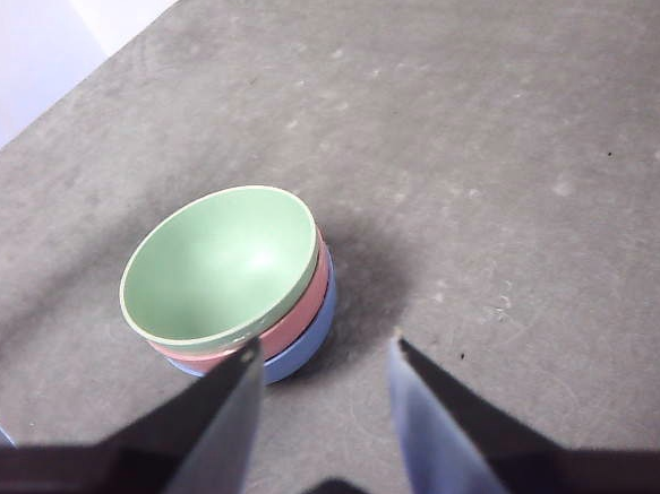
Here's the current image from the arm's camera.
How much distance lies between the spot at (264,341) and the spot at (479,452), point to point? Report lengths in metres.
Answer: The distance is about 0.267 m.
What depth would a depth sensor at the camera report for the spot at (479,452)? Report lengths in metres.
Answer: 0.079 m.
Guess how far the spot at (515,334) is from the lens. Report lengths in metres.
Answer: Approximately 0.390 m.
